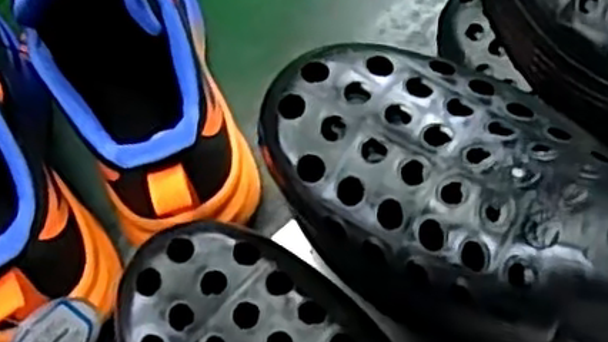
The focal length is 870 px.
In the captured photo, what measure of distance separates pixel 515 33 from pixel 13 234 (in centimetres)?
25.1

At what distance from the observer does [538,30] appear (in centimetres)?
39.2

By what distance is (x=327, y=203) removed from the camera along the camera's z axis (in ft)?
0.97

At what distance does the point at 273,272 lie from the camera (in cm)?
30.8

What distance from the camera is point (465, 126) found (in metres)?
0.29

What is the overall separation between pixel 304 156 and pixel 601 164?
0.10m

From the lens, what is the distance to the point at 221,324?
0.30 meters

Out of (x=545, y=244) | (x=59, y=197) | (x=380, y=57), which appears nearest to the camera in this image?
(x=545, y=244)

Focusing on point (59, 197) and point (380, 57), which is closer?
point (380, 57)

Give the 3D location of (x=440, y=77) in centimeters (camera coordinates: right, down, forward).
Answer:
(4.9, -3.3, 30.8)

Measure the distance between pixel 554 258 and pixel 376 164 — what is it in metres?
0.07

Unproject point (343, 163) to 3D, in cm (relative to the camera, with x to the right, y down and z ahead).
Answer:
(1.3, -0.3, 29.1)

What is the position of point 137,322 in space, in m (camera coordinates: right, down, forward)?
(-0.059, 0.054, 0.317)

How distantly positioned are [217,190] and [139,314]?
151 millimetres

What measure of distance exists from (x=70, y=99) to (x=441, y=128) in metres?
0.22

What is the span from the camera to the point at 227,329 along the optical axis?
0.30 meters

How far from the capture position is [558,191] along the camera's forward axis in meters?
0.26

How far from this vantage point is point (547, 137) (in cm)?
29.1

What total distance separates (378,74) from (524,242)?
0.08 meters

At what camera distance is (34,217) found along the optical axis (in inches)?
16.33

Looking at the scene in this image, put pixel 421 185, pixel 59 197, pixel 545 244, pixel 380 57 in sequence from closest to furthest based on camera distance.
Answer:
1. pixel 545 244
2. pixel 421 185
3. pixel 380 57
4. pixel 59 197
